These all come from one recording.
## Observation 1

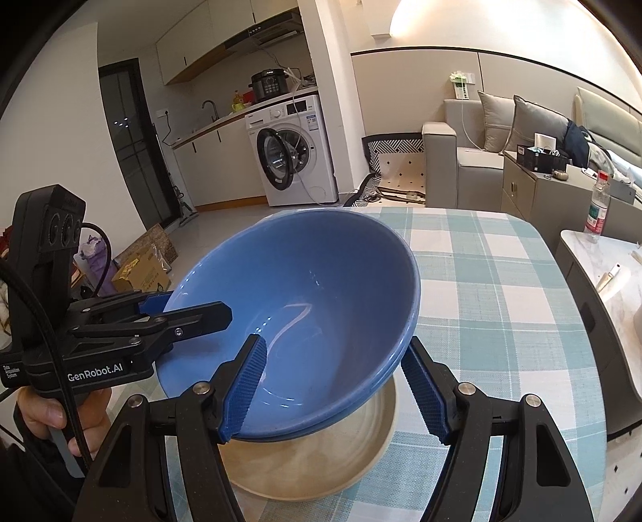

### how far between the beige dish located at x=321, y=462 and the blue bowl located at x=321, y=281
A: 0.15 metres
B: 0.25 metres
A: 0.15 metres

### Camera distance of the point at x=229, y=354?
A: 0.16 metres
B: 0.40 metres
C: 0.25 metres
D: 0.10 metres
A: 0.16 metres

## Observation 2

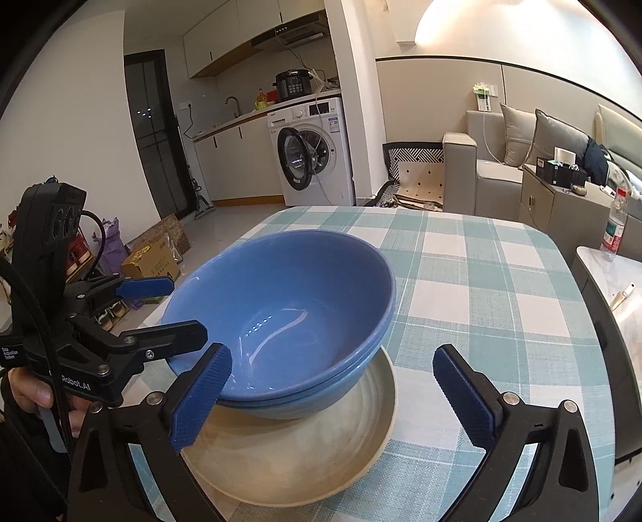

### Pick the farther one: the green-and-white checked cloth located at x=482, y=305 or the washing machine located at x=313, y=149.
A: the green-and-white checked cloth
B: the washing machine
B: the washing machine

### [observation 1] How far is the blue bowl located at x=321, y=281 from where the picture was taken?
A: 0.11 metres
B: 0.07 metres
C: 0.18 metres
C: 0.18 metres

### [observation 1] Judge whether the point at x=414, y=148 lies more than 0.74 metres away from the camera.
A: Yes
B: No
A: Yes

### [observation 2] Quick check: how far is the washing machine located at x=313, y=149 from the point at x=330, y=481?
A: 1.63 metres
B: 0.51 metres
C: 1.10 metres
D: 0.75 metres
A: 1.63 metres

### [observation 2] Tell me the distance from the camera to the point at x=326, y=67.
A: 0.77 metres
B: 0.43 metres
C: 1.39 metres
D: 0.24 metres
C: 1.39 metres

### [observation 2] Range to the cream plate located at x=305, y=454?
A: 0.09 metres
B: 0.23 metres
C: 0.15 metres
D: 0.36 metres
C: 0.15 metres

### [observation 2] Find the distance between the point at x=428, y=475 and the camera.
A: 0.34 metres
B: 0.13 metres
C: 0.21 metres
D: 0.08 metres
B: 0.13 metres

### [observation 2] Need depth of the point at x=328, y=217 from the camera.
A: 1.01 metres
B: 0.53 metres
B: 0.53 metres

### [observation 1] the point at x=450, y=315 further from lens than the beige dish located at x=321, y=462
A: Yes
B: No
A: Yes

